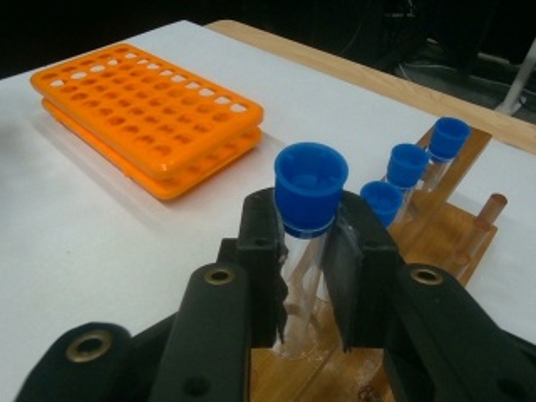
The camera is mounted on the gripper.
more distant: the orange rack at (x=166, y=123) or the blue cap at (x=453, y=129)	orange rack
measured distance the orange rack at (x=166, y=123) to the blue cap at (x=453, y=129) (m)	0.233
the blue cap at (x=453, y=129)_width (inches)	0.6
